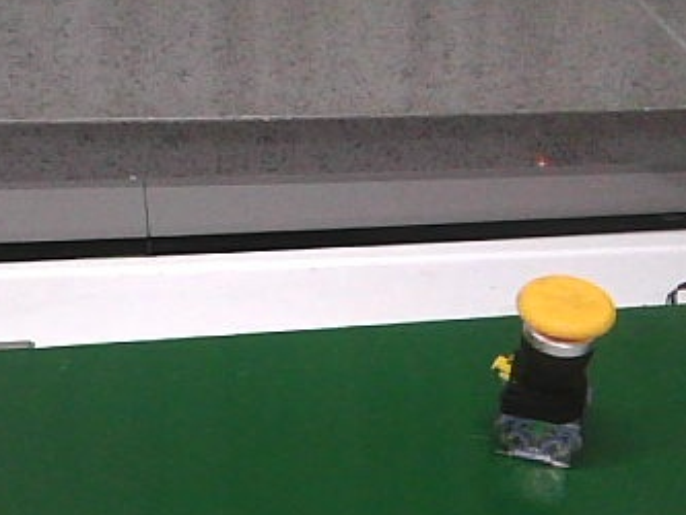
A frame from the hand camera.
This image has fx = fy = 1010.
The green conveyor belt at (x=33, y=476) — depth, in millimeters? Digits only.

408

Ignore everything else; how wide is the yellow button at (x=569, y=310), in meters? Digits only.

0.038

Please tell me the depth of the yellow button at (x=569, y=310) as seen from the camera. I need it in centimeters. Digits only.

40.0

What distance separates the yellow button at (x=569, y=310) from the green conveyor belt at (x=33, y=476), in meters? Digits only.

0.224

